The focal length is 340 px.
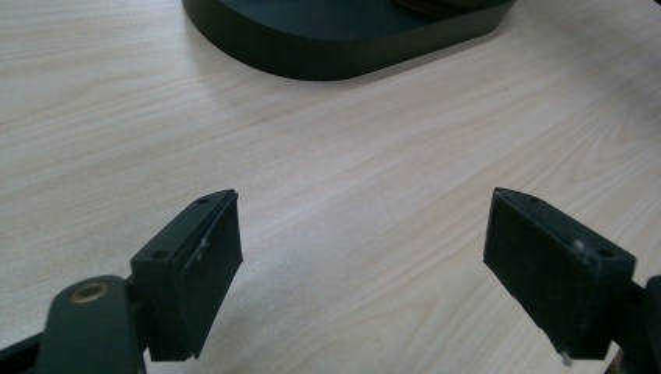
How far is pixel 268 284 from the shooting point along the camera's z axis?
138mm

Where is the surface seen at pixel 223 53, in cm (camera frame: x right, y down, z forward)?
(-6.2, -7.8, 19.6)

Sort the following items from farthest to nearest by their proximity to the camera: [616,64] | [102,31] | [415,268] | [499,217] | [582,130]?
[616,64]
[582,130]
[102,31]
[415,268]
[499,217]

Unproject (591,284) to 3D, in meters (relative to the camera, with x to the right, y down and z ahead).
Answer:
(0.049, 0.018, 0.064)

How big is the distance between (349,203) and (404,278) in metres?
0.043

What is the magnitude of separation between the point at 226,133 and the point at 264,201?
0.138 feet

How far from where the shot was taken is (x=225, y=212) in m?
0.086

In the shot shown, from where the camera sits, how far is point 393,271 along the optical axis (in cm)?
15.4

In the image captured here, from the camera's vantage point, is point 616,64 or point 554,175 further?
point 616,64

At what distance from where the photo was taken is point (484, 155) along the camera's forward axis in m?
0.209

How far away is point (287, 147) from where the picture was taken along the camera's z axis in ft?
0.571

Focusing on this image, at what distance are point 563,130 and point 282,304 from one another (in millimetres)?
234

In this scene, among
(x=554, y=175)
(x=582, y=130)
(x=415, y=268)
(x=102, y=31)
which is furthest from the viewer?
(x=582, y=130)

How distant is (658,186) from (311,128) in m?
0.251

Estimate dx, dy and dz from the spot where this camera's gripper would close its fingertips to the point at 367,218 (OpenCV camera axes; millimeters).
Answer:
(8, 8, 51)

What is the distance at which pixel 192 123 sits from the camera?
6.57 inches

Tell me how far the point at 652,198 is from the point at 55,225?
34.1 cm

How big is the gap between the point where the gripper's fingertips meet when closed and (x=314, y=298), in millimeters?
49

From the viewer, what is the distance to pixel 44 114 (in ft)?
0.491

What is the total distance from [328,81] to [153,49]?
99 millimetres

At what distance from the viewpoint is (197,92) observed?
177 mm

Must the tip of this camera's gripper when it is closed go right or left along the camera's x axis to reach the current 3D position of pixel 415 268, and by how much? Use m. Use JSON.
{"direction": "right", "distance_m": 0.030}

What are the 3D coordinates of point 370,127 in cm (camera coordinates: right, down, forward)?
(2.3, -3.5, 19.6)

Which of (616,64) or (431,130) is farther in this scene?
(616,64)

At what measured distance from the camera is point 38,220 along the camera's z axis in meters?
0.128

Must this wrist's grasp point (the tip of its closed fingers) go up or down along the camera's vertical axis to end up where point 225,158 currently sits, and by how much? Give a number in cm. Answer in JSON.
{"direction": "up", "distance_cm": 2.1}
